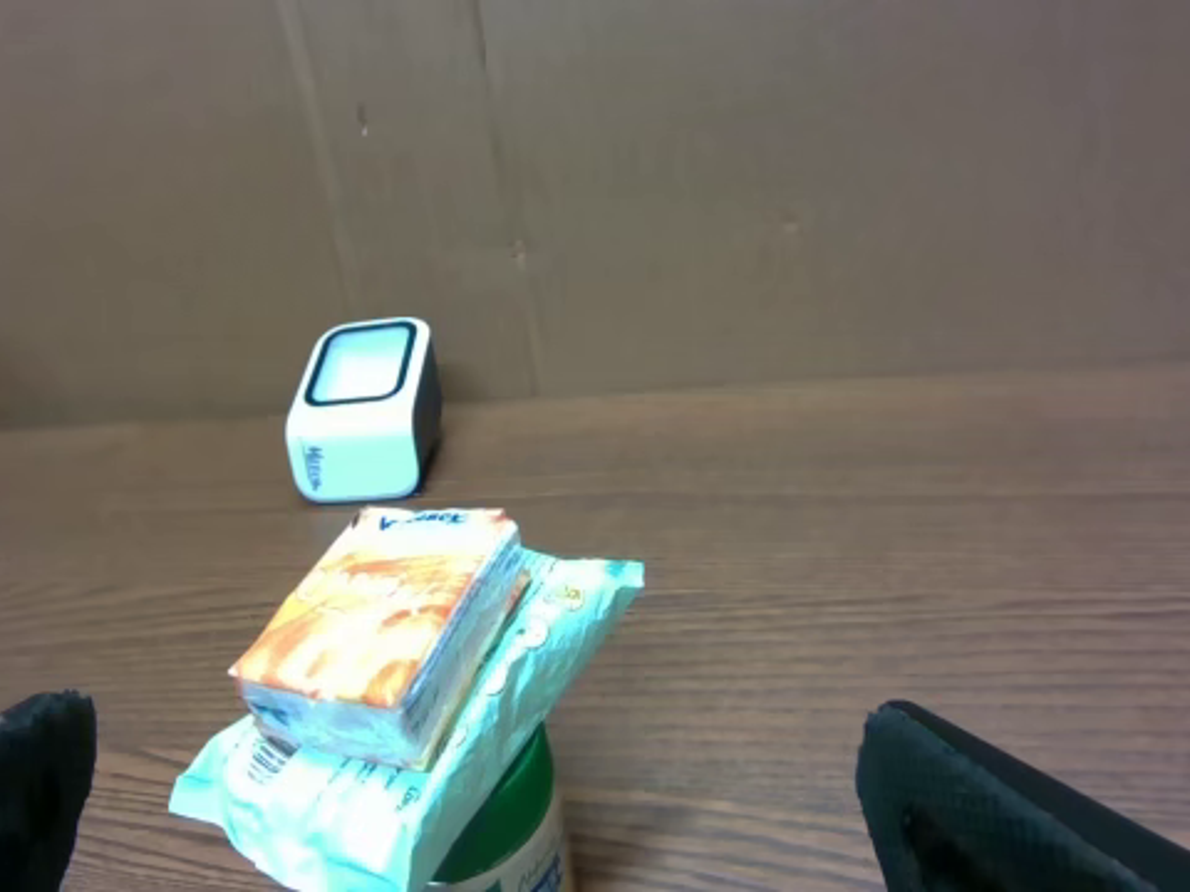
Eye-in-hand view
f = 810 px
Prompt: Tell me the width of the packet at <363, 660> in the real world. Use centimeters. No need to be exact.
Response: Approximately 5 cm

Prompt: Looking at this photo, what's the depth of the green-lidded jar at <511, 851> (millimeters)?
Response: Approximately 215 mm

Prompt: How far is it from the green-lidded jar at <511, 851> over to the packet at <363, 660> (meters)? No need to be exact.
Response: Approximately 0.07 m

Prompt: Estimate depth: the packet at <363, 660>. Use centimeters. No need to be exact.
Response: Approximately 19 cm

